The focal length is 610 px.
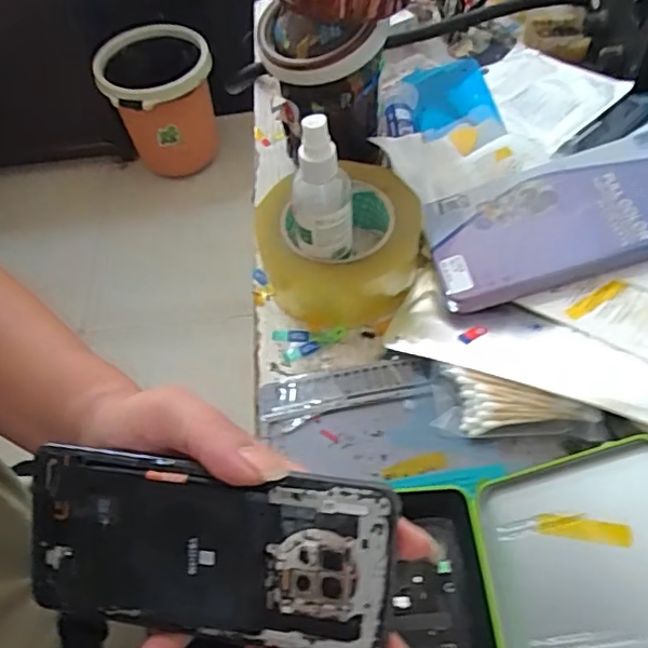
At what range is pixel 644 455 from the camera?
300mm

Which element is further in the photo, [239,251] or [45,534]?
[239,251]

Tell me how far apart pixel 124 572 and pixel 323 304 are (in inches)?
8.88

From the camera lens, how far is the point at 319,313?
437mm

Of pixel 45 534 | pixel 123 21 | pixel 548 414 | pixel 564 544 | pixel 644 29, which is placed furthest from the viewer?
pixel 123 21

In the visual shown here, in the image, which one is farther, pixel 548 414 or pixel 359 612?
pixel 548 414

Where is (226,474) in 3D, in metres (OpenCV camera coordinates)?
(-0.038, 0.059, 0.240)

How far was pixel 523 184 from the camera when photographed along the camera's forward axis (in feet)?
1.454

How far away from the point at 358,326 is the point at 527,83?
284mm

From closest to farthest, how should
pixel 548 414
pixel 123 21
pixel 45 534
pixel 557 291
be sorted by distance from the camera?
pixel 45 534 < pixel 548 414 < pixel 557 291 < pixel 123 21

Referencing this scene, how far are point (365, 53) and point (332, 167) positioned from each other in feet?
0.360

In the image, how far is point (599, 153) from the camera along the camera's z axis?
17.31 inches

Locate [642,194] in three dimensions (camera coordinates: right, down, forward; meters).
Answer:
(0.213, -0.086, 0.411)

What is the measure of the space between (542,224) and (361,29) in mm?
179

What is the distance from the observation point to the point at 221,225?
1.590 meters

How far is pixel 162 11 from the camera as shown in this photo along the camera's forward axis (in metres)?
1.489

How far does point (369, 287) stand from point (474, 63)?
286mm

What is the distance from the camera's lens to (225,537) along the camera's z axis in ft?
0.828

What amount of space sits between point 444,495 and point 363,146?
11.44 inches

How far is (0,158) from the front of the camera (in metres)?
1.696

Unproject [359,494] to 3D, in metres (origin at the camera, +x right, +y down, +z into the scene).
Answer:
(0.014, 0.067, 0.241)

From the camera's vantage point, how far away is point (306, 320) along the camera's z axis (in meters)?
0.443

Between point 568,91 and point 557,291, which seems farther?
point 568,91
